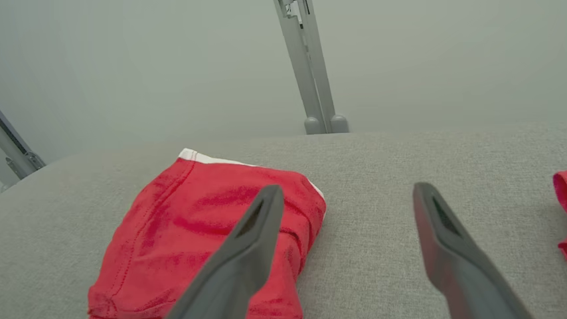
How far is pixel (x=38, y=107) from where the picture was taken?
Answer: 110.1 cm
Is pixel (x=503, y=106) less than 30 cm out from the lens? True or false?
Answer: false
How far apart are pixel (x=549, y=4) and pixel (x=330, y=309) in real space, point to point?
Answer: 63.6 cm
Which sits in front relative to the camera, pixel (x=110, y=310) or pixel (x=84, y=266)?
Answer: pixel (x=110, y=310)
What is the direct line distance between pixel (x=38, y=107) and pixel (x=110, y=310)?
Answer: 110.9 cm
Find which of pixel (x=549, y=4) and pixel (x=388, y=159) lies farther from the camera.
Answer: pixel (x=549, y=4)
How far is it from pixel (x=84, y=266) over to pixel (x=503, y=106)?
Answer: 74.2 cm
